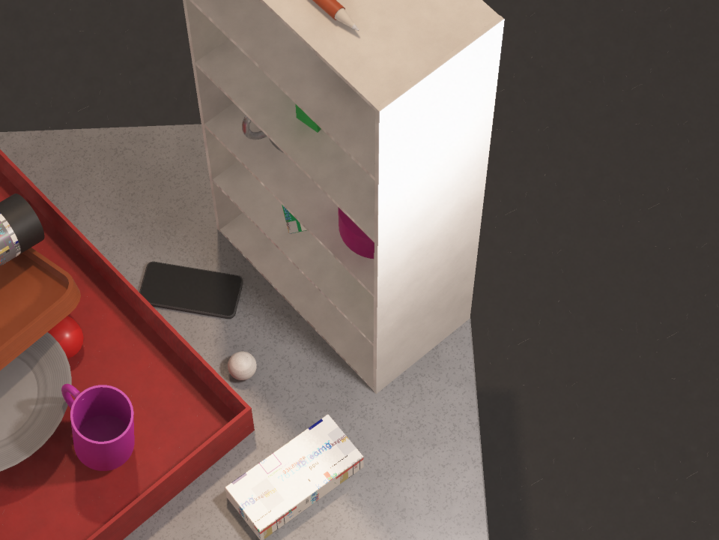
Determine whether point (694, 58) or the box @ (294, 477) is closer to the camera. Should be the box @ (294, 477).
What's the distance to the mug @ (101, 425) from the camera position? Around 7.8 feet.
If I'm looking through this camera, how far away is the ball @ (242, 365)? Estimated at 8.0 feet.
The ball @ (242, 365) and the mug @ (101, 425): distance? About 0.7 feet apart.
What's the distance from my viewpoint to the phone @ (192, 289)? Somewhere near 8.3 feet.
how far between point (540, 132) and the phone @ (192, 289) They're about 4.3 feet apart.
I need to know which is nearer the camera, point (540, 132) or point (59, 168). The closer one is point (59, 168).
